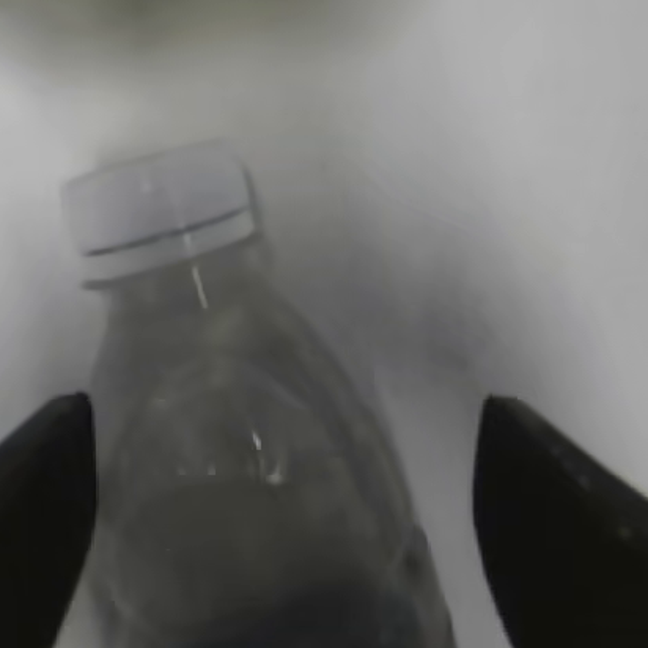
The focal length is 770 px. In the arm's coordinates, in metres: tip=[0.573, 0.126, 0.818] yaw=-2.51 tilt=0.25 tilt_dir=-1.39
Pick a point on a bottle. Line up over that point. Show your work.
Bottle: pixel (233, 524)
Going straight down, the gripper lands at: (258, 391)
Error right in the picture ≈ -0.005 m
Error up in the picture ≈ -0.027 m
Picture right, in the arm's axes = (cos(yaw), sin(yaw)) = (cos(-2.51), sin(-2.51)) = (-0.807, -0.590)
Picture up, in the arm's axes = (-sin(yaw), cos(yaw)) = (0.590, -0.807)
Move = error right × picture right + error up × picture up = -0.005 × (-0.807, -0.590) + (-0.027) × (0.590, -0.807) = (-0.012, 0.025) m
Goal = tip + move = (0.573, 0.126) + (-0.012, 0.025) = (0.561, 0.151) m
Distance to move = √((-0.012)² + 0.025²) = 0.028 m
Lined up to begin with (within 0.02 m)? 0.028 ≥ 0.02, so no
